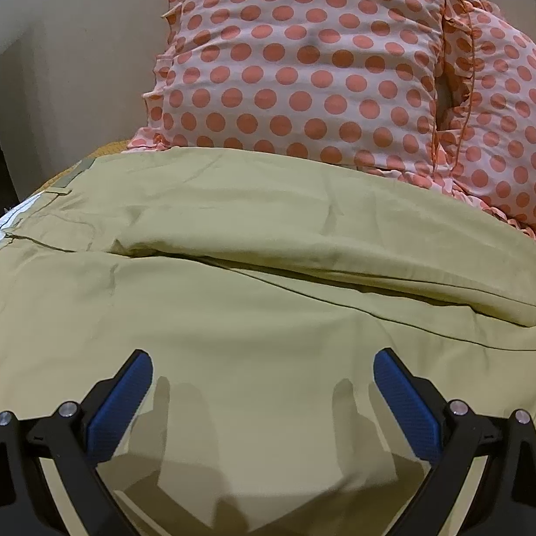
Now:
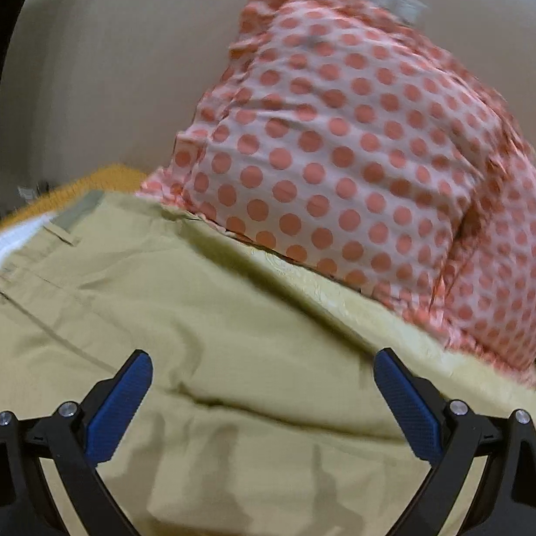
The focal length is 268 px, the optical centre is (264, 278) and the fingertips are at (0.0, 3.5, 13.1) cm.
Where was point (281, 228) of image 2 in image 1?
[241, 130]
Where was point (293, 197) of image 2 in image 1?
[240, 99]
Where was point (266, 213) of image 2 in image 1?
[224, 122]
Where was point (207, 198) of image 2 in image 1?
[175, 131]
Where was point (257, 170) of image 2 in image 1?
[203, 91]
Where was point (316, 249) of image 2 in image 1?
[278, 137]
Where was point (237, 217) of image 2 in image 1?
[202, 135]
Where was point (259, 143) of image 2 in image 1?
[199, 70]
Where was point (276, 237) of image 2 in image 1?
[240, 140]
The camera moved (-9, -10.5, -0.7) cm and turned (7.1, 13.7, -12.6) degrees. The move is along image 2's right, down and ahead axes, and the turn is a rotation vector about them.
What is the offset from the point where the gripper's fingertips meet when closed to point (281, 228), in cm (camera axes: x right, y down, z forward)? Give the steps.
Match in image 1: (241, 130)
Lens distortion: large, but it mostly cancels out here
With the camera's turn undone = (241, 130) rotated by (-7.1, -13.7, 12.6) degrees = (207, 158)
Parallax in x = 207 - 281 = -74 px
Pixels from centre = 207 - 264 = -57 px
Depth = (focal length * move right - pixels from centre * move ahead) / parallax = (268 * (-9) - (-57) * (-0.7)) / (-74) = (-2412 - 39.9) / (-74) = -2451.9 / (-74) = 33.1 cm
Right of the camera ≈ 2.2 cm
Down from the camera ≈ -6.3 cm
From the fingertips = (right, down, depth) - fingertips = (2.2, -6.3, 33.1) - (0.0, 3.5, 13.1) = (2.2, -9.8, 20.0) cm
Between the fingers? no
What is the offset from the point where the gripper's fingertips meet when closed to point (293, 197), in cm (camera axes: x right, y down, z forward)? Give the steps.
Match in image 1: (240, 99)
Lens distortion: large, but it mostly cancels out here
With the camera's turn undone = (240, 99) rotated by (-7.1, -13.7, 12.6) degrees = (213, 131)
Parallax in x = 213 - 293 = -80 px
Pixels from centre = 213 - 264 = -51 px
Depth = (focal length * move right - pixels from centre * move ahead) / parallax = (268 * (-9) - (-51) * (-0.7)) / (-80) = (-2412 - 35.7) / (-80) = -2447.7 / (-80) = 30.6 cm
Right of the camera ≈ 3.4 cm
Down from the camera ≈ -9.6 cm
From the fingertips = (right, down, depth) - fingertips = (3.4, -9.6, 30.6) - (0.0, 3.5, 13.1) = (3.4, -13.1, 17.5) cm
Between the fingers? no
